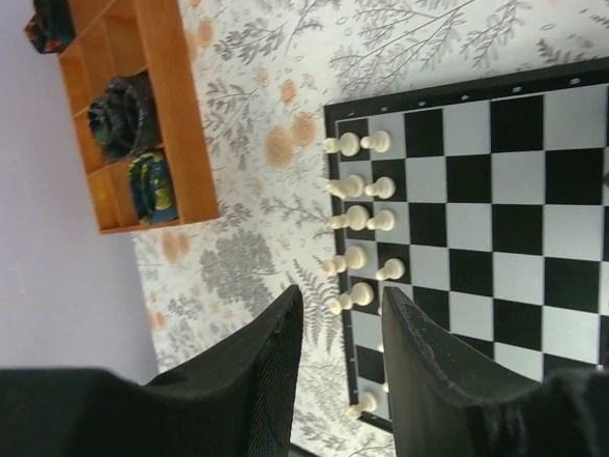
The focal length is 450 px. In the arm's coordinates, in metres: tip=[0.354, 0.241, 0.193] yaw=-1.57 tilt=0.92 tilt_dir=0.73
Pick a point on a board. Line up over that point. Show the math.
Board: at (508, 146)
Spot straight below the gripper: (529, 222)
Gap right in the picture ≈ -0.017 m
Gap up in the picture ≈ 0.045 m
Picture right, in the arm's axes = (cos(yaw), sin(yaw)) = (cos(-1.57), sin(-1.57)) = (0.001, -1.000)
Picture up, in the arm's axes = (-sin(yaw), cos(yaw)) = (1.000, 0.001)
Move = gap right * picture right + gap up * picture up = -0.017 * (0.001, -1.000) + 0.045 * (1.000, 0.001) = (0.045, 0.017) m
Target = tip + move = (0.354, 0.241) + (0.045, 0.017) = (0.399, 0.258) m
Length of the move = sqrt(0.045^2 + 0.017^2) = 0.048 m
Lined up before moving (within 0.02 m)? 0.048 >= 0.02, so no
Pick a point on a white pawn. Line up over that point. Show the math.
White pawn: at (382, 188)
Spot straight below the gripper: (529, 222)
Gap right in the picture ≈ -0.106 m
Gap up in the picture ≈ 0.014 m
Picture right, in the arm's axes = (cos(yaw), sin(yaw)) = (cos(-1.57), sin(-1.57)) = (0.001, -1.000)
Picture up, in the arm's axes = (-sin(yaw), cos(yaw)) = (1.000, 0.001)
Move = gap right * picture right + gap up * picture up = -0.106 * (0.001, -1.000) + 0.014 * (1.000, 0.001) = (0.014, 0.106) m
Target = tip + move = (0.354, 0.241) + (0.014, 0.106) = (0.368, 0.347) m
Length of the move = sqrt(0.014^2 + 0.106^2) = 0.107 m
Lined up before moving (within 0.02 m)? 0.107 >= 0.02, so no
